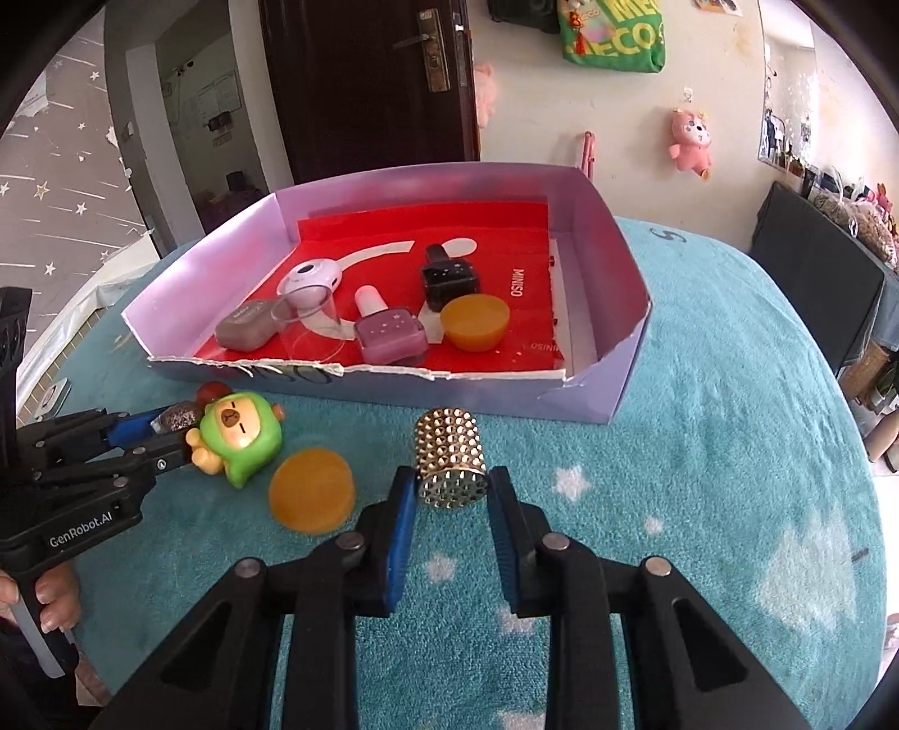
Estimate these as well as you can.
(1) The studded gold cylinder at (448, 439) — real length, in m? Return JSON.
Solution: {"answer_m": 0.037}
